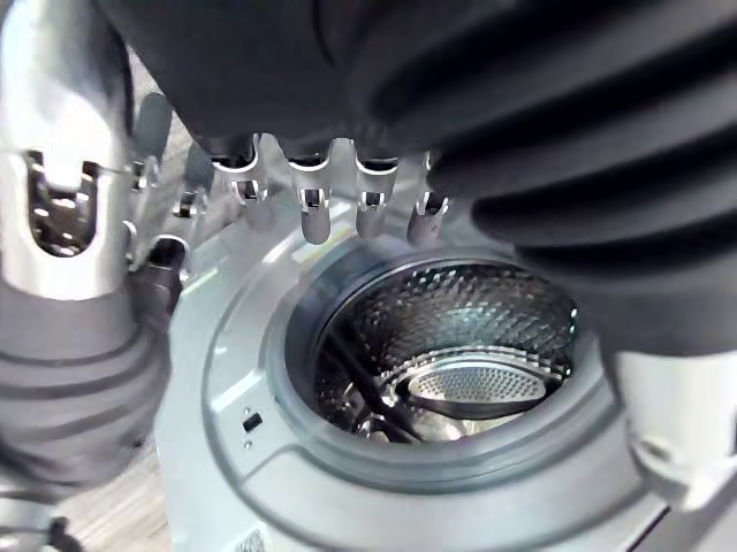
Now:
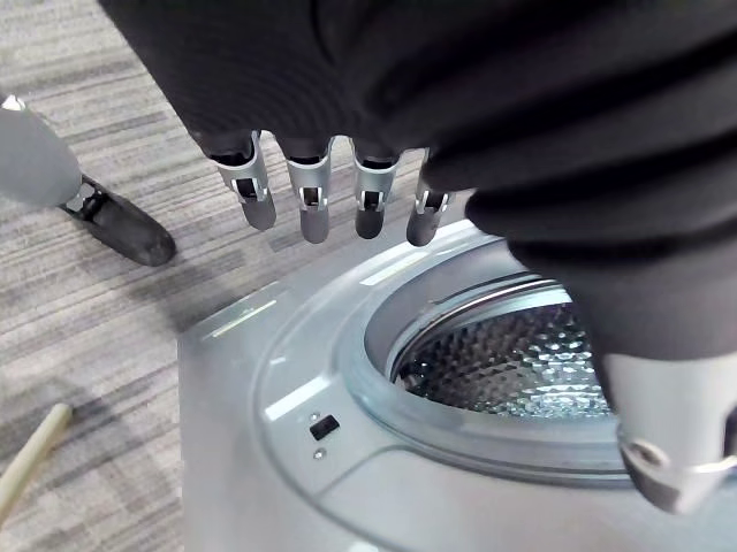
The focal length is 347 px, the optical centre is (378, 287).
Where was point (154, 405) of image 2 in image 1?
hidden
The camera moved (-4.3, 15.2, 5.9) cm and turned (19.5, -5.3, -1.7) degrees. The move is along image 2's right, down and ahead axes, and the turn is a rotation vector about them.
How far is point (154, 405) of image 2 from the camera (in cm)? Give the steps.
In image 1: hidden, so can't triangulate
Estimated depth ≈ 51.6 cm
